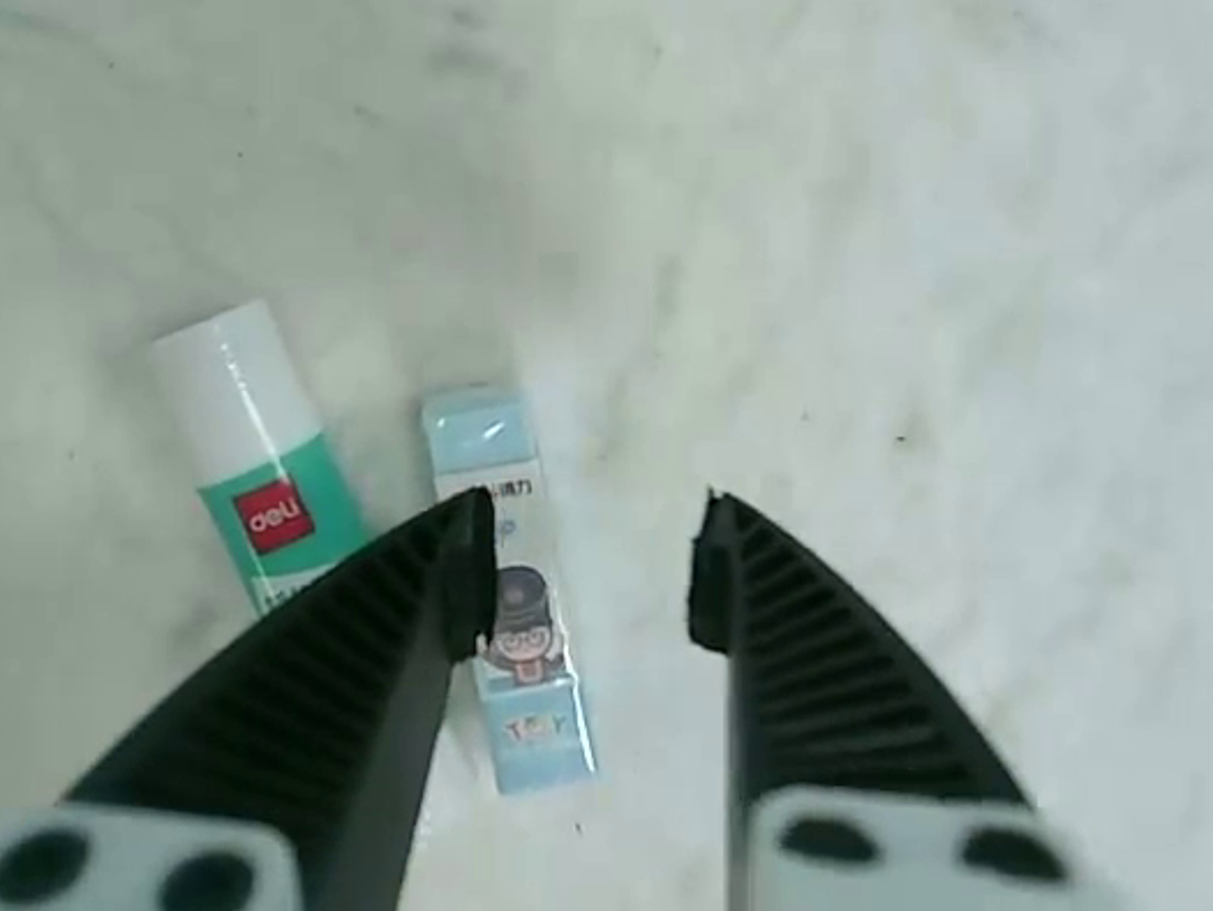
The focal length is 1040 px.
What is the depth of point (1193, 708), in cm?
18.0
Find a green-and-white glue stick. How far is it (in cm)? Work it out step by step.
Pixel: (264, 468)
Endpoints: (198, 481), (322, 424)
Apparent size = √((322 - 198)² + (481 - 424)²) = 136 px
True size ≈ 1.9 cm
Depth = focal length · true size / apparent size = 1040 · 1.9 / 136 = 14.5 cm
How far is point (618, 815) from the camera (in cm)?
17.7
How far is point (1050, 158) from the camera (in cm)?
16.6
